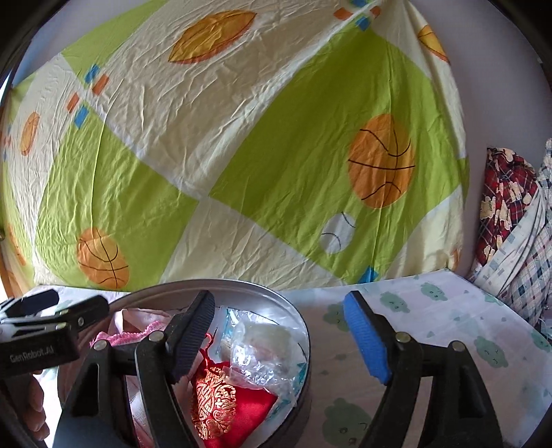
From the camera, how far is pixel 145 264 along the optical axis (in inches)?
13.31

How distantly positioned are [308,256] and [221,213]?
16.0cm

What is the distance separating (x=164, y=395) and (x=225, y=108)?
32.5 cm

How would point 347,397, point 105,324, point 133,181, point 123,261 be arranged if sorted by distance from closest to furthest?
point 347,397, point 105,324, point 133,181, point 123,261

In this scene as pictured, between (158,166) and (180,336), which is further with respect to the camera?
(158,166)

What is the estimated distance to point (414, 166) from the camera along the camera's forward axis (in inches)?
12.15

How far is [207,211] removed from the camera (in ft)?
1.04

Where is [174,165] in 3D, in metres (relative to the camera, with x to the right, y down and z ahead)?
(-0.156, -0.109, 0.279)

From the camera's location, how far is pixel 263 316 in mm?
272

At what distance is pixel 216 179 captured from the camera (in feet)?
0.98

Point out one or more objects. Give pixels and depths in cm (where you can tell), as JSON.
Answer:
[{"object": "red embroidered pouch", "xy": [221, 400], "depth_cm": 11.1}, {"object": "crinkled clear plastic bag", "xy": [262, 348]}]

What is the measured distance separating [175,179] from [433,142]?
0.45m

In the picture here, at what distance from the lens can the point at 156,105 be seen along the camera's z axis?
24.3cm

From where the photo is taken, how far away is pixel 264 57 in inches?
9.47

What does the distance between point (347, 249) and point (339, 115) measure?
227 mm

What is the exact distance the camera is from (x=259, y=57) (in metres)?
0.24

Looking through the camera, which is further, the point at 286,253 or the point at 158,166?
the point at 286,253

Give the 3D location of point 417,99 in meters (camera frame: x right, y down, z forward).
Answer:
(0.261, -0.257, 0.268)
